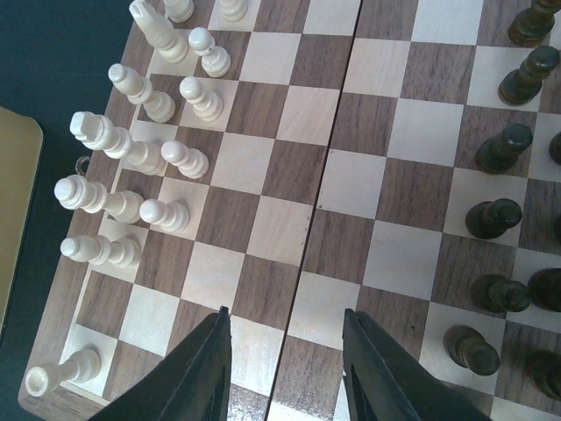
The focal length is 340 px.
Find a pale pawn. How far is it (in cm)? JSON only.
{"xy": [215, 57], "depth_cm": 18.4}
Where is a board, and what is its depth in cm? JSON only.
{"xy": [342, 184], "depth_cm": 16.6}
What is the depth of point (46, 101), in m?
0.260
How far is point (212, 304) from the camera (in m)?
0.172
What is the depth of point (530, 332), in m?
0.137
